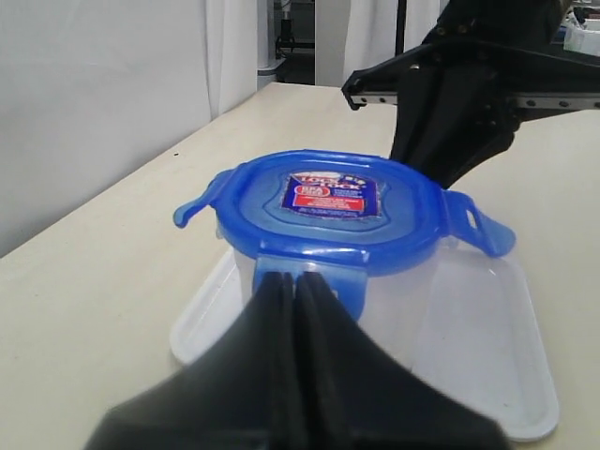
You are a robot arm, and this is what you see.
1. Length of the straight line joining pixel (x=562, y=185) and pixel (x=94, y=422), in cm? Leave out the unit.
54.9
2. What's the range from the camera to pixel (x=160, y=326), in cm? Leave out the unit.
35.9
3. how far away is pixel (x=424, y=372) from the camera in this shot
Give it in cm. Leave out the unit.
31.7
